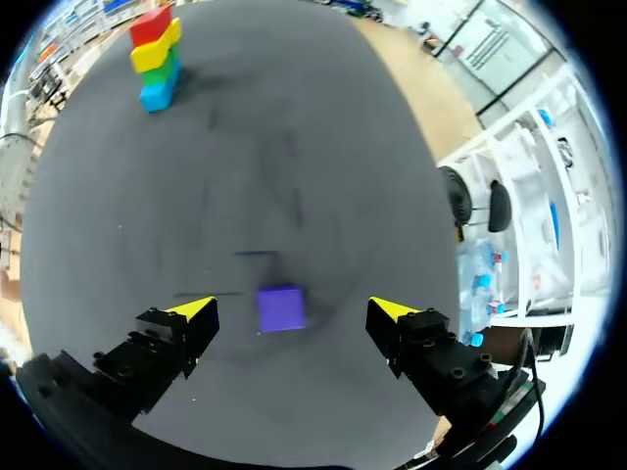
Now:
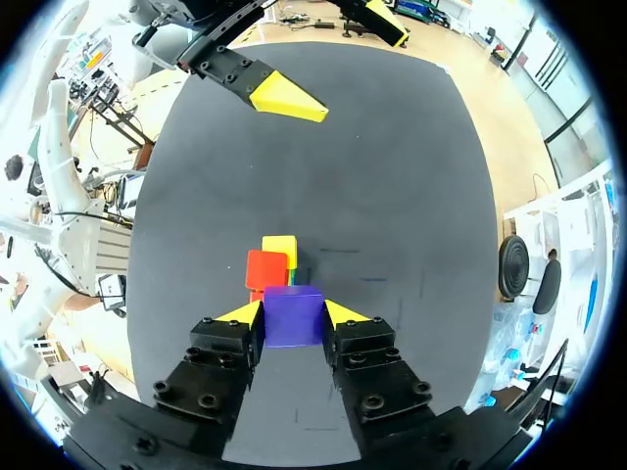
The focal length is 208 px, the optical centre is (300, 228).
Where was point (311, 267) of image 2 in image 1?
[193, 73]
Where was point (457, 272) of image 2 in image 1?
[349, 81]
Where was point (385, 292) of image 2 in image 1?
[264, 80]
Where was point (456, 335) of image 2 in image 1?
[377, 133]
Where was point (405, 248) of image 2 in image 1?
[283, 60]
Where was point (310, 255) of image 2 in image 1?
[194, 67]
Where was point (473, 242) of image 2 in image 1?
[364, 70]
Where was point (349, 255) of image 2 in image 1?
[228, 63]
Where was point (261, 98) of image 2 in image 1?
moved
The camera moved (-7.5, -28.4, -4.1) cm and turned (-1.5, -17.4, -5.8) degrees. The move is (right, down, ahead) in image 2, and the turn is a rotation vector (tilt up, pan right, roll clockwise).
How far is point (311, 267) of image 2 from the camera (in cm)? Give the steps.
In image 1: (193, 73)
Lens distortion: too large to triangulate
Depth ≈ 26.6 cm
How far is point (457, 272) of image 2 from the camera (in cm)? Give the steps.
In image 1: (349, 81)
Lens distortion: too large to triangulate
Depth ≈ 24.6 cm
